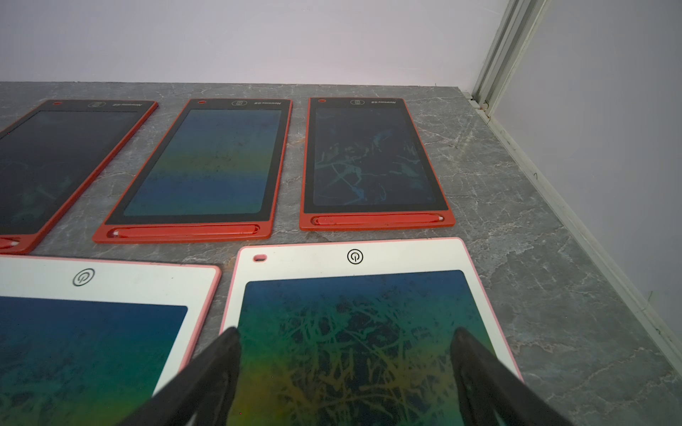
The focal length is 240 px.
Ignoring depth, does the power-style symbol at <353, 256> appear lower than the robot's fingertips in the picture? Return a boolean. false
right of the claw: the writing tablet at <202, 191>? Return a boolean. false
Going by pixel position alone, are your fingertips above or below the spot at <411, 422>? above
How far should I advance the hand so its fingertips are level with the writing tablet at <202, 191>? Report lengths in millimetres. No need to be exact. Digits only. 154
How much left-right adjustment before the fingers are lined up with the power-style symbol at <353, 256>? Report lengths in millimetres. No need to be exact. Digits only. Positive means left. -8
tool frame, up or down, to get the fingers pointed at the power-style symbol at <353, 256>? down
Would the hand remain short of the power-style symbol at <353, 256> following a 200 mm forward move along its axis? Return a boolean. false
